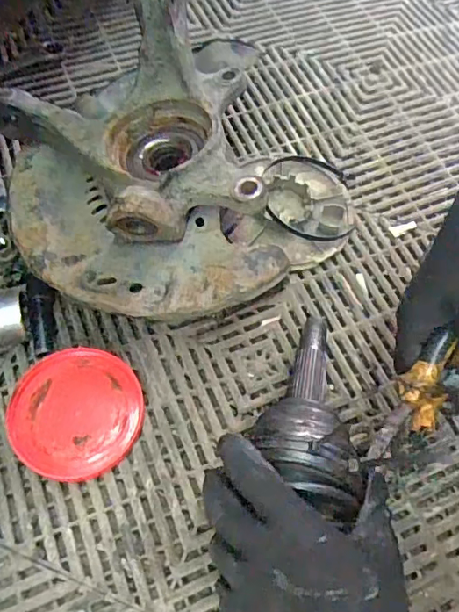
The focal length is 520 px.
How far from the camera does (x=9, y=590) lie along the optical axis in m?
0.36

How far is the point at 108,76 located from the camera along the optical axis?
583 mm

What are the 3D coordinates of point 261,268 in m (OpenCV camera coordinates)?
(0.024, -0.028, 0.386)

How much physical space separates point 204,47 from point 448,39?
37.5 centimetres

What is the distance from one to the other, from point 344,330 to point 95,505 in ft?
0.83

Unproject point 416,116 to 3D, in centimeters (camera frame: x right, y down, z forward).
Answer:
(21.6, -21.9, 59.3)

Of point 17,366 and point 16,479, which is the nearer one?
point 16,479

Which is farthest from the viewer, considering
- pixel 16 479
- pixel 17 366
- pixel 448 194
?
pixel 448 194

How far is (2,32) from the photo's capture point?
0.59m

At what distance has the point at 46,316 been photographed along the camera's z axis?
45.4 cm

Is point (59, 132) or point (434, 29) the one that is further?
point (434, 29)

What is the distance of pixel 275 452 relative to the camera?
1.096 feet

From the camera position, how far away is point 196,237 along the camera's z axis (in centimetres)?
39.9

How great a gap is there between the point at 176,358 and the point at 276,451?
0.487ft

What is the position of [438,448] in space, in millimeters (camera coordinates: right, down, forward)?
(171, 116, 426)

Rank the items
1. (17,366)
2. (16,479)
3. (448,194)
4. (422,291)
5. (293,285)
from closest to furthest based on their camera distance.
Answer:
(422,291) → (16,479) → (17,366) → (293,285) → (448,194)

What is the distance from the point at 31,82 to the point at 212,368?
1.213 feet

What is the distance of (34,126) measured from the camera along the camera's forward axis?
42.5cm

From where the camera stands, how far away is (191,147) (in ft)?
1.41

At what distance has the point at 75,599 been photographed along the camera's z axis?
1.192ft

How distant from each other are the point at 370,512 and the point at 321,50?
53.2 cm

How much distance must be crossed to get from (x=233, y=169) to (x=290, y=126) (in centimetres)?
22.4
